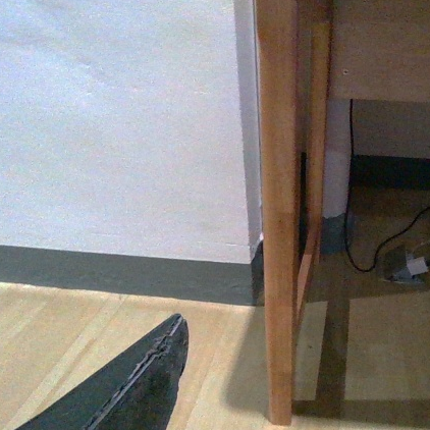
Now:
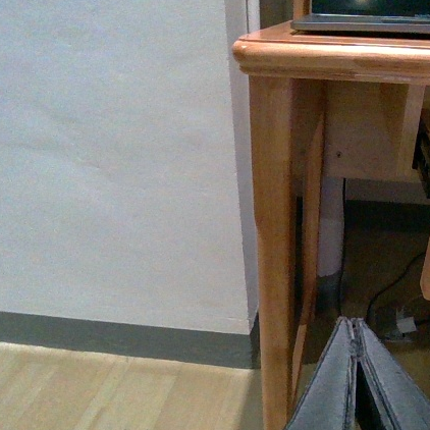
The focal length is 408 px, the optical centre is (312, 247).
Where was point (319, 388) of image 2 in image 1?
on the gripper
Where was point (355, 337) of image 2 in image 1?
on the gripper
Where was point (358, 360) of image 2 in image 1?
on the gripper
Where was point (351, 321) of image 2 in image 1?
on the gripper
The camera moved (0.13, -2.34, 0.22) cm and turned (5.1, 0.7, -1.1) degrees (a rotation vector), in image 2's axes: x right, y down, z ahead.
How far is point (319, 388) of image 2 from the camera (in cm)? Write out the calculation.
Same point in image 1: it moves with the camera, so can't triangulate
Depth ≈ 7.3 cm
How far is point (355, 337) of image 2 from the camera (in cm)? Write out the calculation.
Same point in image 1: it moves with the camera, so can't triangulate
Depth ≈ 8.9 cm
